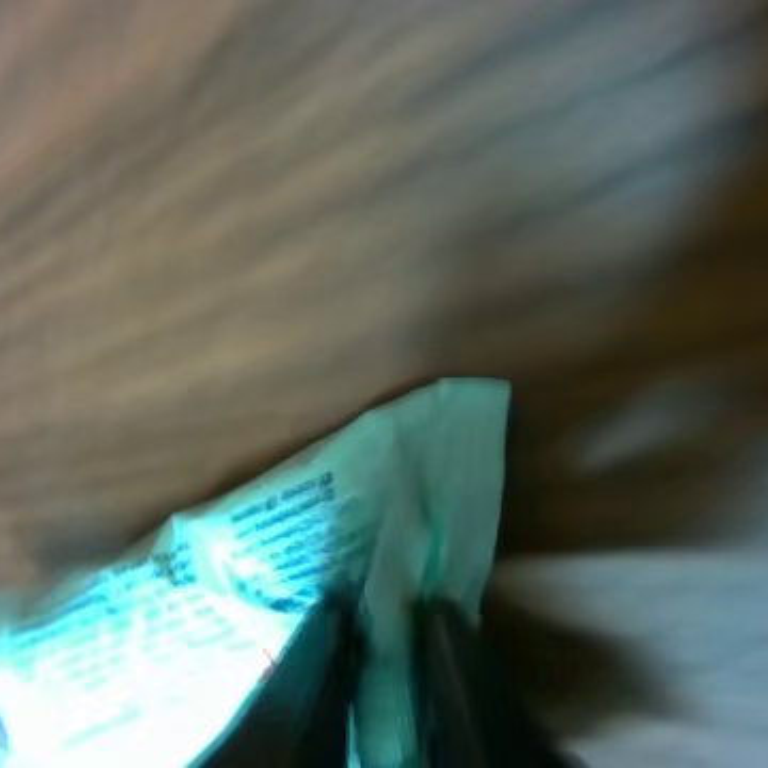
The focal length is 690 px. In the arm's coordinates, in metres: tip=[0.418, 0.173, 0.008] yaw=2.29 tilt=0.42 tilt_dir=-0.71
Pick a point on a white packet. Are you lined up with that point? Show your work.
White packet: pixel (97, 673)
Where the gripper would land: (384, 634)
Gap right in the image ≈ -0.060 m
Gap up in the image ≈ -0.037 m
Image right, in the arm's axes = (cos(yaw), sin(yaw)) = (cos(2.29), sin(2.29)) = (-0.659, 0.752)
Image up, in the arm's axes = (-sin(yaw), cos(yaw)) = (-0.752, -0.659)
Move = gap right · image right + gap up · image up = -0.060 · (-0.659, 0.752) + (-0.037) · (-0.752, -0.659) = (0.067, -0.021) m
New position = tip + move = (0.418, 0.173) + (0.067, -0.021) = (0.485, 0.152) m
Distance to move = √(0.067² + (-0.021)²) = 0.070 m
Lined up (within 0.02 m)? 0.070 ≥ 0.02, so no
